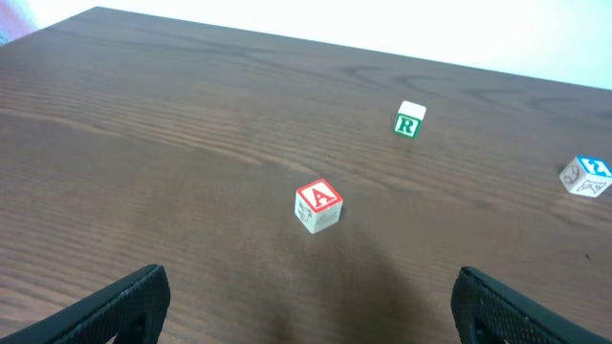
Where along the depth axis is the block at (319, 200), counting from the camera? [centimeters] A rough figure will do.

26cm

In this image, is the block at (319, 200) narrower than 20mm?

No

